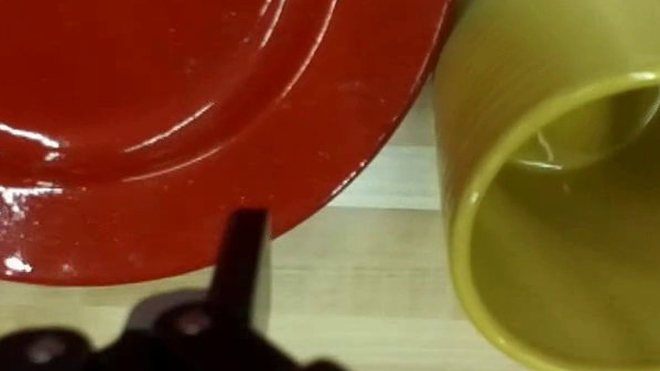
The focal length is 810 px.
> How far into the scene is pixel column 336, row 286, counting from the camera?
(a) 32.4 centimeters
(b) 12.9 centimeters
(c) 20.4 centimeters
a
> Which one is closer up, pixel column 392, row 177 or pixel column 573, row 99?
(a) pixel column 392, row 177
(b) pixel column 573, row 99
b
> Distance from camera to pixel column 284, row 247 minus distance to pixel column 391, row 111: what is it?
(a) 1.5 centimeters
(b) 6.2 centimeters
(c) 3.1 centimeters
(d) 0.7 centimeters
b
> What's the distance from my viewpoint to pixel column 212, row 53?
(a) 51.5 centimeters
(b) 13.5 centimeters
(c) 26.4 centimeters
c
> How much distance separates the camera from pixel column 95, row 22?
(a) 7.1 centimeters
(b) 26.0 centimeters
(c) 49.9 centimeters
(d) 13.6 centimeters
b
